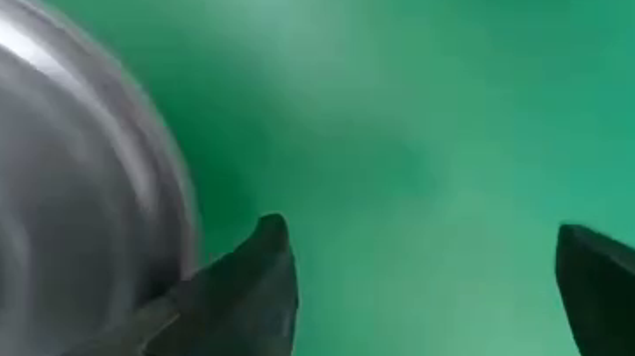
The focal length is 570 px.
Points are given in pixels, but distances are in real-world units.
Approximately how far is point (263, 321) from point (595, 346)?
54 millimetres

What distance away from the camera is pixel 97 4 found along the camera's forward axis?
10.2 centimetres

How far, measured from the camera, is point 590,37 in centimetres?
12.5

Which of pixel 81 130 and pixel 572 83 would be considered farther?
pixel 572 83

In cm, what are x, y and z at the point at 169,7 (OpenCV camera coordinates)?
(-2.6, -3.1, 10.5)

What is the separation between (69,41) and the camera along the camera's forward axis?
0.327 ft

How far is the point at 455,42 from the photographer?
11.8cm

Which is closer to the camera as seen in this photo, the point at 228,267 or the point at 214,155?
the point at 228,267

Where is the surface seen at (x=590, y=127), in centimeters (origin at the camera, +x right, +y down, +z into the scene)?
(6.5, -1.2, 12.9)

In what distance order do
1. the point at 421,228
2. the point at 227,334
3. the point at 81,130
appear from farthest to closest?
the point at 421,228 > the point at 81,130 > the point at 227,334

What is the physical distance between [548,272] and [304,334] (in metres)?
0.06

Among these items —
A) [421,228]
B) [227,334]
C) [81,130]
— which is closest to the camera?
[227,334]

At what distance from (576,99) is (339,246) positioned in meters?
0.07

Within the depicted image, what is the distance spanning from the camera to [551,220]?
0.433ft

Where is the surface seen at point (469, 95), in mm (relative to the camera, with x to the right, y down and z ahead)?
(33, -18, 121)

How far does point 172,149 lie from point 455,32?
6.2cm

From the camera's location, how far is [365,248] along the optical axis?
12.3cm

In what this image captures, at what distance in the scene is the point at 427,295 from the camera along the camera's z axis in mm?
128

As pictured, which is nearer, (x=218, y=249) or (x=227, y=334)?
(x=227, y=334)

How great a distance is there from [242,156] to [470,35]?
0.06m

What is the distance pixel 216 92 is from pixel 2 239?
4.4 cm

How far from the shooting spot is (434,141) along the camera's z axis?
0.12 metres

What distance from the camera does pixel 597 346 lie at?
0.294 feet
